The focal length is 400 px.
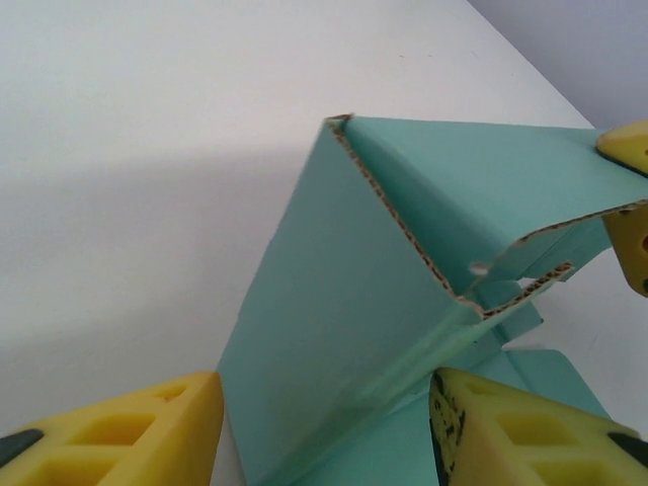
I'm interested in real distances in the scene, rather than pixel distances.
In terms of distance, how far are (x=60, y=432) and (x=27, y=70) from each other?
0.169 m

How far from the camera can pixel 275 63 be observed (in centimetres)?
25.9

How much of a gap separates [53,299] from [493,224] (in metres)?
0.132

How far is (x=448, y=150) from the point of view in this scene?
0.229ft

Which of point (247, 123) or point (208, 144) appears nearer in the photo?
point (208, 144)

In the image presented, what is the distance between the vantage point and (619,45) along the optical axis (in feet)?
1.732

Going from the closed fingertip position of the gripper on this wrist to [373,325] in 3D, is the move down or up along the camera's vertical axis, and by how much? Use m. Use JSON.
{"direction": "up", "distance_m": 0.021}

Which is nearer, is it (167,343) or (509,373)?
(167,343)

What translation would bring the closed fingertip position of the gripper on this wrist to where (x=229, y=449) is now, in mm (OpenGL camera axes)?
(-31, -31, -32)

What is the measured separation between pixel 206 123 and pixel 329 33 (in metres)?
0.174

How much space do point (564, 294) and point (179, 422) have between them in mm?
275

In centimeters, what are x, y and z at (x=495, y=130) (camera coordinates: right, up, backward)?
(4.0, 2.6, -9.0)

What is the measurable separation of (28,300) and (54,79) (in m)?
0.105

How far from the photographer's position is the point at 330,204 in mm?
71

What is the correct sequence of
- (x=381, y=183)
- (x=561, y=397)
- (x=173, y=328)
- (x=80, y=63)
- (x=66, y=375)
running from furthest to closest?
(x=561, y=397), (x=80, y=63), (x=173, y=328), (x=66, y=375), (x=381, y=183)

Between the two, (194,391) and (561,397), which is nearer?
(194,391)

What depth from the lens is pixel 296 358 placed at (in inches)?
3.37

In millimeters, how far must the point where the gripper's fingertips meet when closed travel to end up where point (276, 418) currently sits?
15

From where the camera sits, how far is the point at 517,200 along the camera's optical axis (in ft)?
0.201

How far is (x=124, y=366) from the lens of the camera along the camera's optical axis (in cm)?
12.4

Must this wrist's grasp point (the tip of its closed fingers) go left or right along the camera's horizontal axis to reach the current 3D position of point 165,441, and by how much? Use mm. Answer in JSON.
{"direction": "left", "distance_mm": 27}

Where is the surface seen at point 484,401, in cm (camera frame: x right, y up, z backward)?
(3.0, -2.9, -7.3)

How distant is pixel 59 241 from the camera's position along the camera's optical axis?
0.136 metres

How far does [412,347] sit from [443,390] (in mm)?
27

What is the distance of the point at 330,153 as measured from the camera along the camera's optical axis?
0.228ft

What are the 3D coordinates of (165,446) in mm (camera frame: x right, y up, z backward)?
(-25, -33, -64)

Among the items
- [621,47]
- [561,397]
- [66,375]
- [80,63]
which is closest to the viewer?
[66,375]
